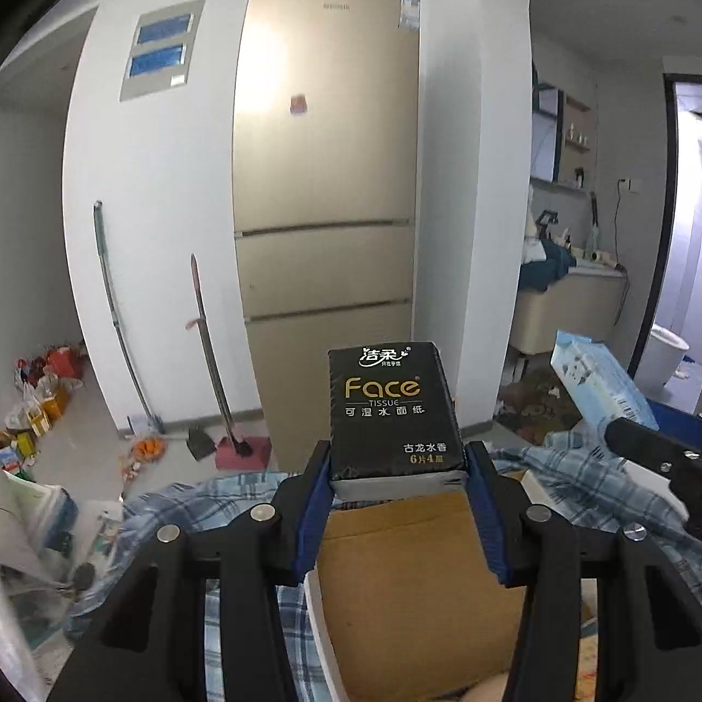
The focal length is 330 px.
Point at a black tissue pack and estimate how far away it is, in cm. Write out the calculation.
Pixel: (395, 412)
Edge pixels: (331, 426), (455, 415)
Size in the image = sqrt((455 - 331)^2 + (426 - 415)^2) = 124 px
True size: about 4.6 cm
Depth = focal length * true size / size in the image = 330 * 4.6 / 124 = 12.2 cm
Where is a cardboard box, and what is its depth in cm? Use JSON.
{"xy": [400, 540], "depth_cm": 30.2}
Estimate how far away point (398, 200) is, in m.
0.894
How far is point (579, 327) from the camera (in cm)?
151.9
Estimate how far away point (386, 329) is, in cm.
107.3
